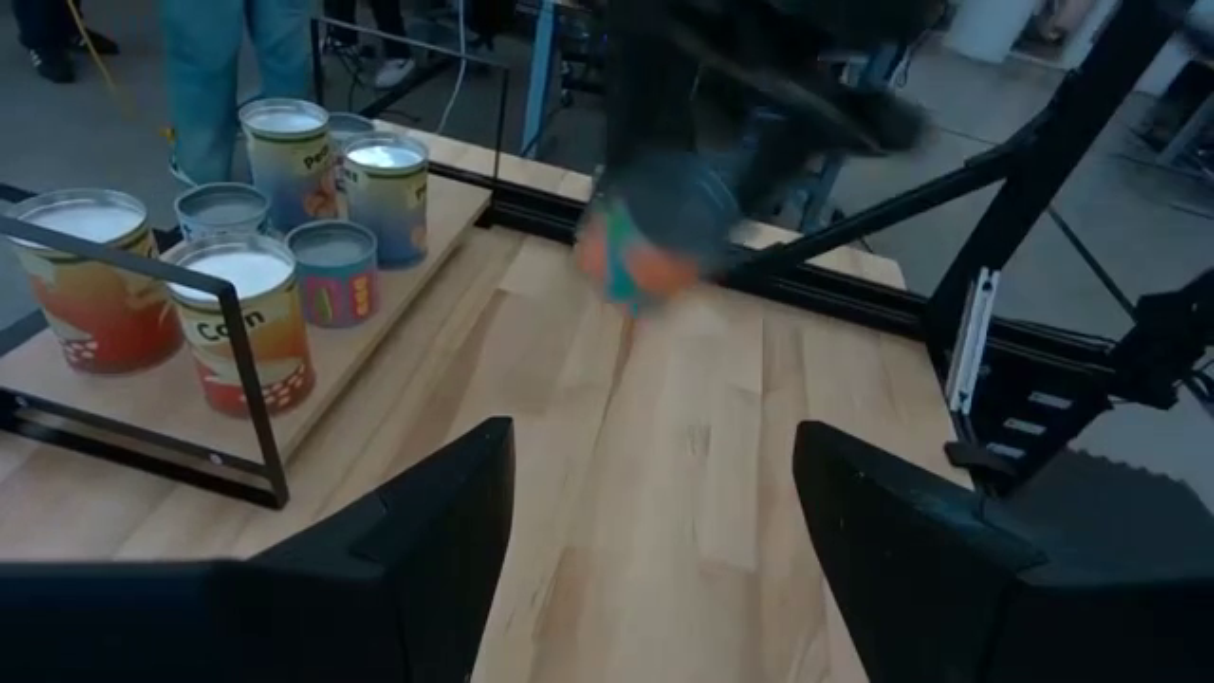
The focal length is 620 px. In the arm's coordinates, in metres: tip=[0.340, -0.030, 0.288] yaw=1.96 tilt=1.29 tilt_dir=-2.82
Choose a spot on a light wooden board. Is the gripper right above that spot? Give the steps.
Light wooden board: pixel (124, 399)
Going straight down, the gripper lands: below the image
Gap right in the image: about -0.279 m
Gap up in the image: about 0.220 m
Image right, in the arm's axes = (cos(yaw), sin(yaw)) = (cos(1.96), sin(1.96)) = (-0.379, 0.925)
Image up, in the arm's axes = (-sin(yaw), cos(yaw)) = (-0.925, -0.379)
Move = gap right * image right + gap up * image up = -0.279 * (-0.379, 0.925) + 0.220 * (-0.925, -0.379) = (-0.098, -0.341) m
New position = tip + move = (0.340, -0.030) + (-0.098, -0.341) = (0.242, -0.371) m
Length of the move = sqrt((-0.098)^2 + (-0.341)^2) = 0.355 m
Lined up (within 0.02 m)? 0.355 >= 0.02, so no
